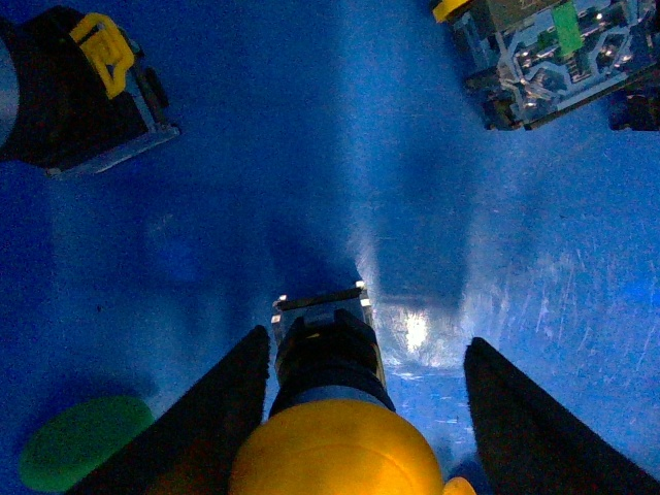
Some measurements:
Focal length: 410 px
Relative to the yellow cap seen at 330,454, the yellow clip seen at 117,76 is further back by 1.2in.
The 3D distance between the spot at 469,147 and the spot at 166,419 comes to 4.3in.
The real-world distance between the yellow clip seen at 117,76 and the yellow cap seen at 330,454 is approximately 3.6in.
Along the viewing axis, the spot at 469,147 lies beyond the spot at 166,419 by 2.3in.
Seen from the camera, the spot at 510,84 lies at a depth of 3.9in.
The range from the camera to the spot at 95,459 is 4.8in.
